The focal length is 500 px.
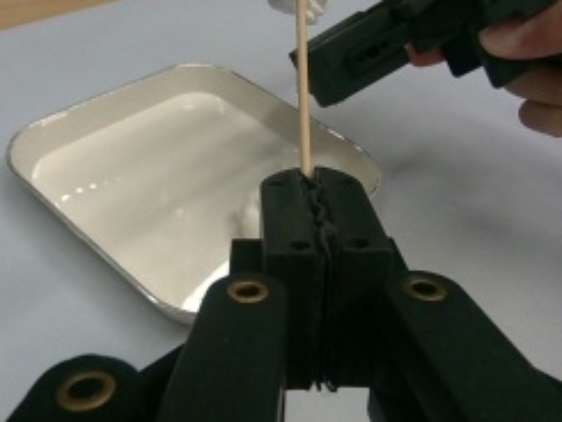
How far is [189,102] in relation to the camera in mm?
313

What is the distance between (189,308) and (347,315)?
142 millimetres

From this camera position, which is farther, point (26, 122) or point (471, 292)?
point (26, 122)

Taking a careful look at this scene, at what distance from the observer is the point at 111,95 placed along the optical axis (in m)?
0.278

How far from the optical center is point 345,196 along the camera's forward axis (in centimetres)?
9.5

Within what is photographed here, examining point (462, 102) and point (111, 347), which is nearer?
point (111, 347)

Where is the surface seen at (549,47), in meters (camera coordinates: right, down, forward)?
(0.102, -0.062, 0.191)

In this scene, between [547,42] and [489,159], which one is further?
[489,159]

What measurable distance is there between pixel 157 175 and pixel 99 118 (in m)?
0.052

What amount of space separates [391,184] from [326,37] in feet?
0.392

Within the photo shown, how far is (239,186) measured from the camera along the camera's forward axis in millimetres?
268

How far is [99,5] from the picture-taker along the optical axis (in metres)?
0.387

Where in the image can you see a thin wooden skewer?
(303, 92)

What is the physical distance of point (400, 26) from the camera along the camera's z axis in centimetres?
19.0

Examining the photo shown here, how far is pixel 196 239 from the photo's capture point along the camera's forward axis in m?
0.237

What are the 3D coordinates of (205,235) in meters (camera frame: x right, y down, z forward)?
(-0.037, 0.012, 0.240)

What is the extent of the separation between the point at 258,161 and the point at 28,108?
0.455ft

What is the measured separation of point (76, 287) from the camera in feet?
0.685
